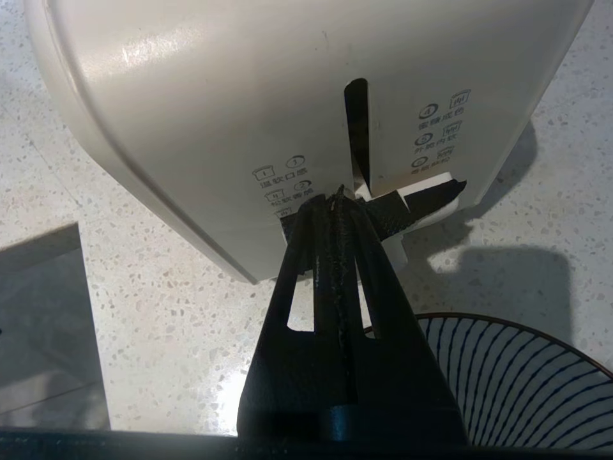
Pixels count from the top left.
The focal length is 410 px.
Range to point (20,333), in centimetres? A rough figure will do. 109
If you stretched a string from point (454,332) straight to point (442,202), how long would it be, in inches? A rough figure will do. 4
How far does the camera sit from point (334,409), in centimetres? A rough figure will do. 7
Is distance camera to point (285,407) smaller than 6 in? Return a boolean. true
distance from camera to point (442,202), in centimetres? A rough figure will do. 12
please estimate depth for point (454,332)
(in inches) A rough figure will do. 8
